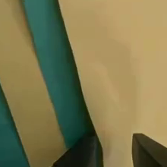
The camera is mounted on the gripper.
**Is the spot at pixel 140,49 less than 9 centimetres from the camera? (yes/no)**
no

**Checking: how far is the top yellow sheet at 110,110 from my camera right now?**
11.6 centimetres

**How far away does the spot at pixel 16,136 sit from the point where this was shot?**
9.6 centimetres

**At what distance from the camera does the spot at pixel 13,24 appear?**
9.1 centimetres

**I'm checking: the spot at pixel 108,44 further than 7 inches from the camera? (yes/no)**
no

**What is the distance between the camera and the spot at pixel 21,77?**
9.5 centimetres

